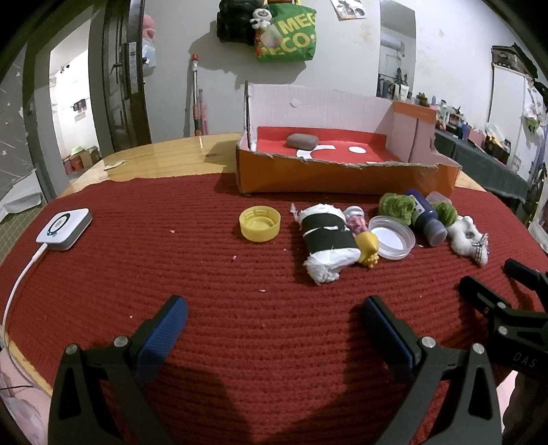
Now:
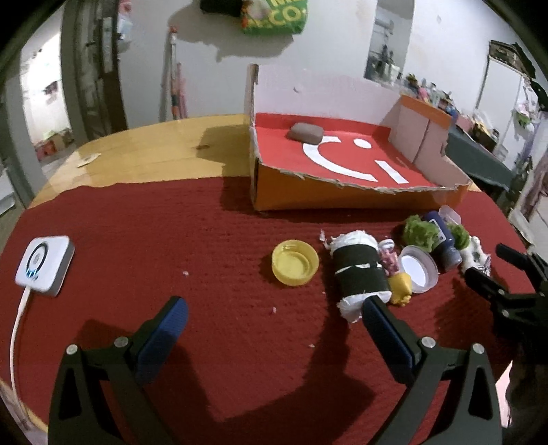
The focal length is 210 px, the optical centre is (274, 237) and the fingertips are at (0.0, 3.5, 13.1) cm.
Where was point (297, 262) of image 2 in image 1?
[263, 224]
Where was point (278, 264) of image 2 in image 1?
[245, 223]
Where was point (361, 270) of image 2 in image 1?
[328, 231]
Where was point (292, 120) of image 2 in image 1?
[290, 131]
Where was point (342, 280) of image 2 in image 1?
[308, 241]
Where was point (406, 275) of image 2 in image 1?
[370, 234]
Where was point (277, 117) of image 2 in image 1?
[276, 129]
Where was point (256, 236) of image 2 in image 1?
[236, 208]
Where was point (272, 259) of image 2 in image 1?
[240, 218]
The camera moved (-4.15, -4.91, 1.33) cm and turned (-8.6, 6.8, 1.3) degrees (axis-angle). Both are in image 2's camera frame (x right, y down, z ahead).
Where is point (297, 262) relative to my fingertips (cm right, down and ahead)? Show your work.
Same point in image 1: (263, 224)
Lens distortion: small
Corrected for the turn = (263, 224) rotated by (8.6, -6.8, -1.3) degrees = (237, 192)
Shift in y = 192 - 262 = -70 px
Pixels from centre = 192 - 237 = -45 px
Depth = (focal length * move down - pixels from centre * move ahead) / shift = (210 * (-4.91) - (-45) * 1.33) / (-70) = (-1031.1 - (-59.85)) / (-70) = -971.25 / (-70) = 13.9 cm
Right of the camera = (x - centre x) * depth / focal length = (297 - 274) * 13.9 / 210 = 1.5 cm
Down from the camera = (y - centre y) * depth / focal length = (262 - 237) * 13.9 / 210 = 1.7 cm
From the fingertips = (right, down, depth) - fingertips = (1.5, 1.7, 13.9) - (0.0, 3.5, 13.1) = (1.5, -1.8, 0.8) cm
Is that point where the fingertips would close? maybe
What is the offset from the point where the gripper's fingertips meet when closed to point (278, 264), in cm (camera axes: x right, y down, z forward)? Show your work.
Same point in image 1: (245, 223)
Lens distortion: small
Corrected for the turn = (245, 223) rotated by (8.6, -6.8, -1.3) degrees = (217, 191)
Shift in y = 191 - 264 = -73 px
Pixels from centre = 191 - 237 = -46 px
Depth = (focal length * move down - pixels from centre * move ahead) / shift = (210 * (-4.91) - (-46) * 1.33) / (-73) = (-1031.1 - (-61.18)) / (-73) = -969.92 / (-73) = 13.3 cm
Right of the camera = (x - centre x) * depth / focal length = (278 - 274) * 13.3 / 210 = 0.3 cm
Down from the camera = (y - centre y) * depth / focal length = (264 - 237) * 13.3 / 210 = 1.7 cm
From the fingertips = (right, down, depth) - fingertips = (0.3, 1.7, 13.3) - (0.0, 3.5, 13.1) = (0.3, -1.8, 0.2) cm
Is that point where the fingertips would close? maybe
